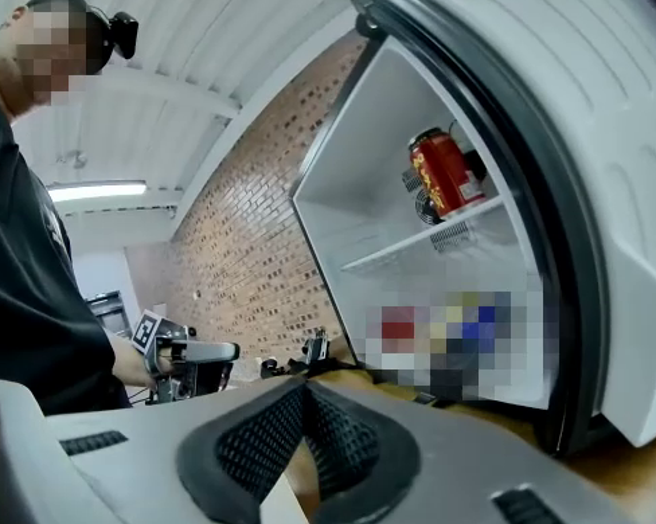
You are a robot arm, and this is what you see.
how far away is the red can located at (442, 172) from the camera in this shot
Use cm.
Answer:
25 centimetres.
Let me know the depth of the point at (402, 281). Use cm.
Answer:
57 centimetres.
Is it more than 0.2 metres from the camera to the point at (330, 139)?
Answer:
Yes.
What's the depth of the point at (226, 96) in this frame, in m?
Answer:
1.59 metres.
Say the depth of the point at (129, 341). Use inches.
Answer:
10 inches.
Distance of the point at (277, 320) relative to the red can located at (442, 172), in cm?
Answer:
192 centimetres.
